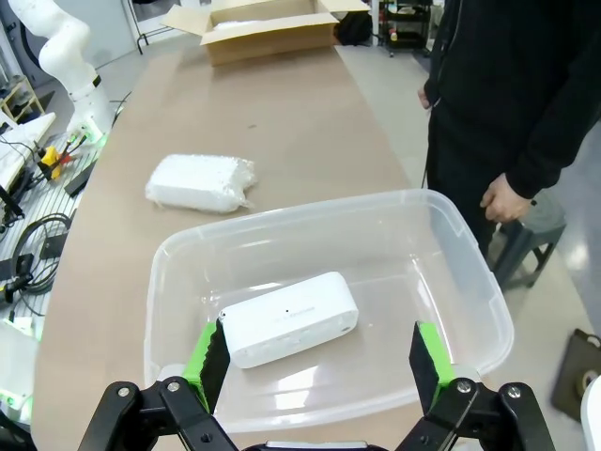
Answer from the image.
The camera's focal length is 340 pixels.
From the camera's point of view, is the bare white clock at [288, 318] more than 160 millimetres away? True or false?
True
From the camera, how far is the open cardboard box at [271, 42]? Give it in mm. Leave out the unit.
823
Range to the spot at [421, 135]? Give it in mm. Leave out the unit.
1981
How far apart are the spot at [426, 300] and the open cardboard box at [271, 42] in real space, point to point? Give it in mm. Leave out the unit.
777
